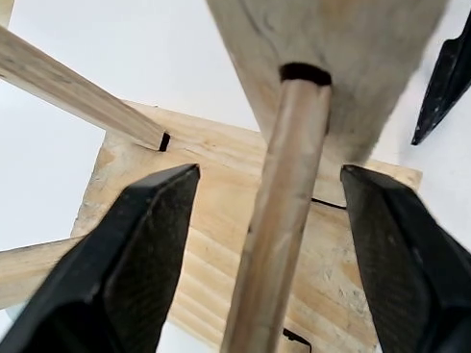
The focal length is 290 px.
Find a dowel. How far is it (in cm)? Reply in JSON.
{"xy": [279, 180], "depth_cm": 6.6}
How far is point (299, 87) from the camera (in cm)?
6.6
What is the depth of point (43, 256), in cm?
15.6
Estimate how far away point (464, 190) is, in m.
0.17
